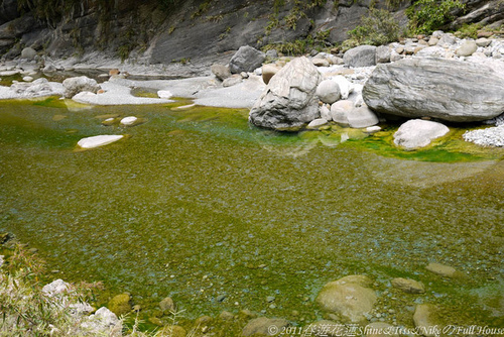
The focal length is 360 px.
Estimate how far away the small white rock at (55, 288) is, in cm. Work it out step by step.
Edge pixels: (44, 293), (66, 282)
Actual size ≈ 28.8 cm
Size in the image = sqrt((66 - 44)^2 + (293 - 282)^2) = 25 px
Distance = focal length * actual size / size in the image = 360 * 28.8 / 25 = 414.7 cm
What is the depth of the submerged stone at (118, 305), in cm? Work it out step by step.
Edge pixels: (107, 304), (131, 304)
Actual size ≈ 26.5 cm
Size in the image = 131 - 107 = 24 px
Distance = focal length * actual size / size in the image = 360 * 26.5 / 24 = 397.5 cm
